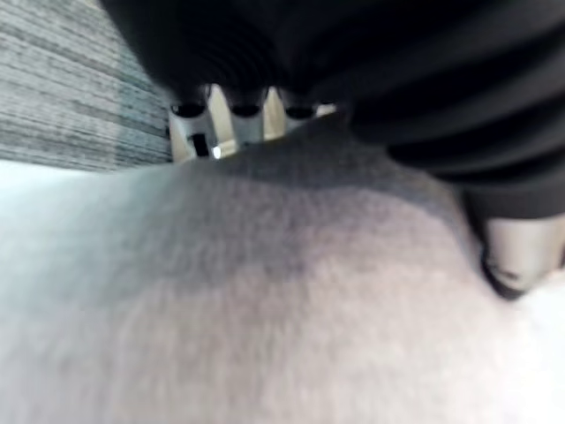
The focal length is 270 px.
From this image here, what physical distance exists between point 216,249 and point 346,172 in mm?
49

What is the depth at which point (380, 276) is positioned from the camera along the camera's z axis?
7.7cm

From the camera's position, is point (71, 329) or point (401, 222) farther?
point (401, 222)

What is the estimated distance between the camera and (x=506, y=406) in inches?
2.78

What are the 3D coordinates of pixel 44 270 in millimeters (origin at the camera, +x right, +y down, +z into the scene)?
(-64, 13, 68)

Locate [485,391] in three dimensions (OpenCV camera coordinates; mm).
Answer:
(54, 47, 71)

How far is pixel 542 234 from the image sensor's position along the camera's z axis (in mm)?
67

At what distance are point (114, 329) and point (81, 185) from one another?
51mm

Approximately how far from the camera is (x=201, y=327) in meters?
0.064

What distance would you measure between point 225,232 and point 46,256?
1.86 inches

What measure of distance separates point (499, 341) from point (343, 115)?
0.086 meters

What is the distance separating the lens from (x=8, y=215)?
3.07 inches

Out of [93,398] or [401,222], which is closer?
[93,398]

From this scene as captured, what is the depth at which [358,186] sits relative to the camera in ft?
0.287

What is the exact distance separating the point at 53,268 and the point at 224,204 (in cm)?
4.7

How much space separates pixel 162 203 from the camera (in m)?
0.080

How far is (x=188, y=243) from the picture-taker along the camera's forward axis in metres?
0.075

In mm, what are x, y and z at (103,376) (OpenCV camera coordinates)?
(-40, 34, 57)

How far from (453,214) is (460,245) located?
0.010 meters

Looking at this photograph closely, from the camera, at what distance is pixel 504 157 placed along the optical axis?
0.053m
